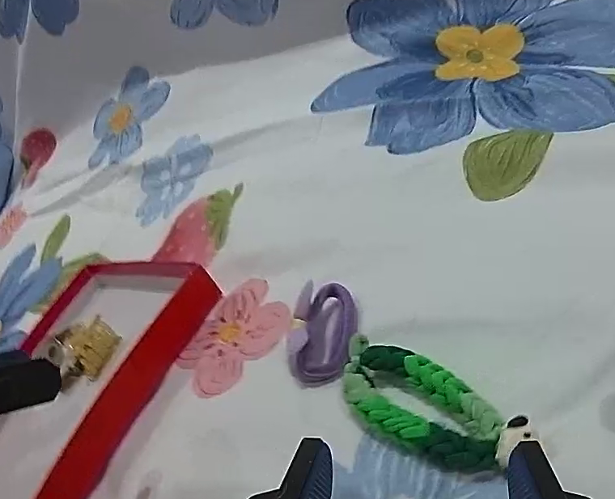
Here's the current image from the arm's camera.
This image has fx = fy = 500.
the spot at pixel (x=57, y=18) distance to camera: 0.552 m
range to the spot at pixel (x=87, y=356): 0.330 m
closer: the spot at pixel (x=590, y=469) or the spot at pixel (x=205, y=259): the spot at pixel (x=590, y=469)
